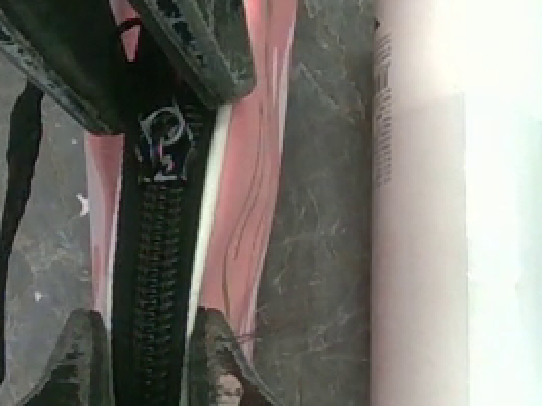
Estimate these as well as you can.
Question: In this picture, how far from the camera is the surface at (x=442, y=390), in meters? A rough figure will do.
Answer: 0.28 m.

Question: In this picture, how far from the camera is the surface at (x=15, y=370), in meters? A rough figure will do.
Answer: 0.39 m.

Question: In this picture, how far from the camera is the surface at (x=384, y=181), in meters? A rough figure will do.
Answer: 0.31 m.

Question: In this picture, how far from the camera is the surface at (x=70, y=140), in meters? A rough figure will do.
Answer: 0.40 m.

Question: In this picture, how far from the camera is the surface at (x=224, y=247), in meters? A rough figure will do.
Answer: 0.15 m.

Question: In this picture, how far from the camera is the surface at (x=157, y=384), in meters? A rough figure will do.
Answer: 0.11 m.

